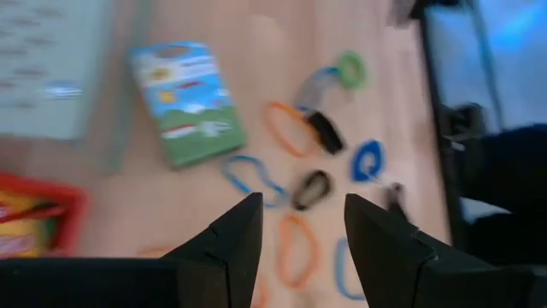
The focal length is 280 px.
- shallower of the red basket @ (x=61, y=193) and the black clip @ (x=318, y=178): the red basket
